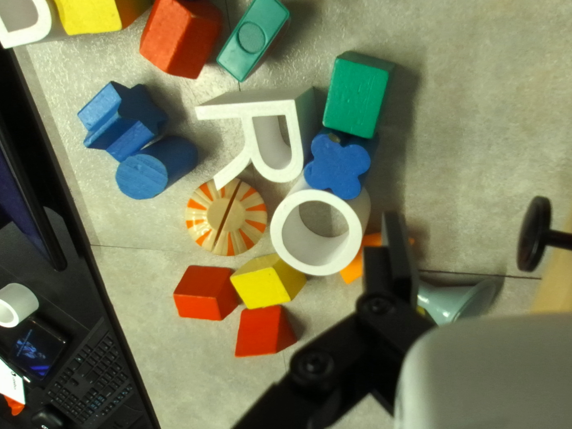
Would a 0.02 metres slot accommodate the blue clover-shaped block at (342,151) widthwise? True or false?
false
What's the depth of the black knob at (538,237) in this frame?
The camera sees the black knob at (538,237) at a depth of 0.159 metres.
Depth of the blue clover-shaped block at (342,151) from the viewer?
The blue clover-shaped block at (342,151) lies at roughly 0.250 metres from the camera.
